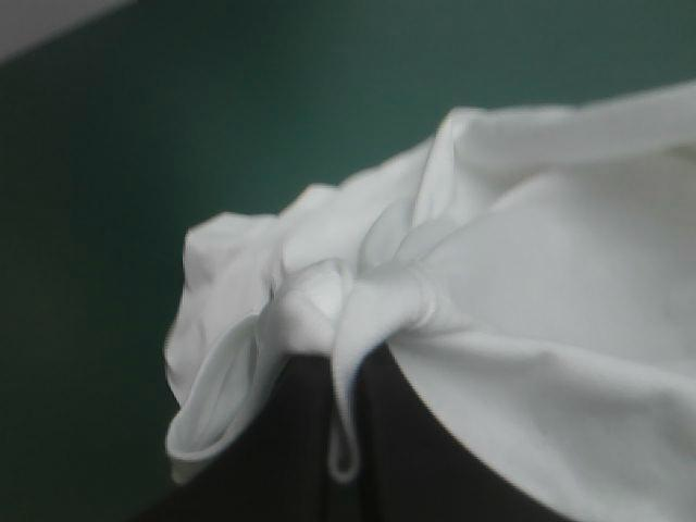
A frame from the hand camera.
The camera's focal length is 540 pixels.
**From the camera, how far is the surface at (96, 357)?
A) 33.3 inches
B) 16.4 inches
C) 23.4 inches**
B

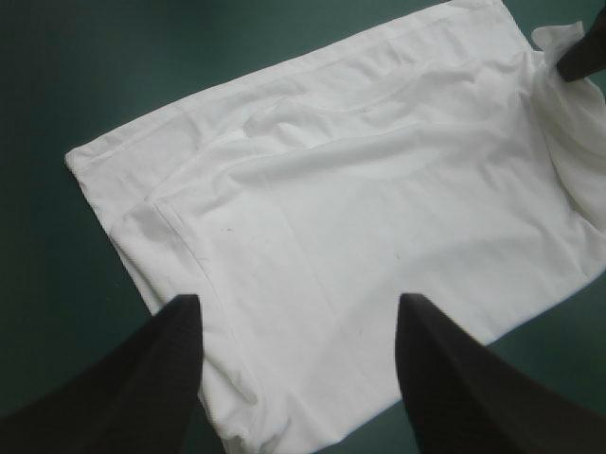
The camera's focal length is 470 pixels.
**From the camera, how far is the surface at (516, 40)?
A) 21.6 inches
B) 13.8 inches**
A

